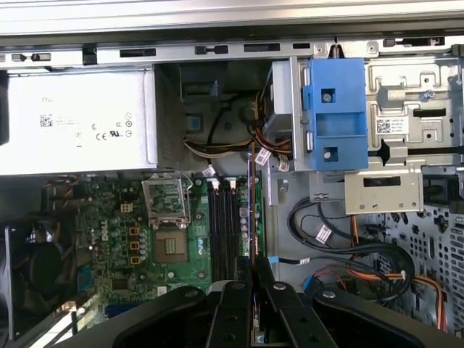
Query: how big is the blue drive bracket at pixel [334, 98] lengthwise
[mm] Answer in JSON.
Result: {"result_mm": 81}
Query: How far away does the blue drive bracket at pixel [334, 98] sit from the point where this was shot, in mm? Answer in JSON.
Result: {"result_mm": 211}
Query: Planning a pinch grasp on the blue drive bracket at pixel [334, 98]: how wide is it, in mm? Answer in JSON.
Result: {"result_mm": 41}
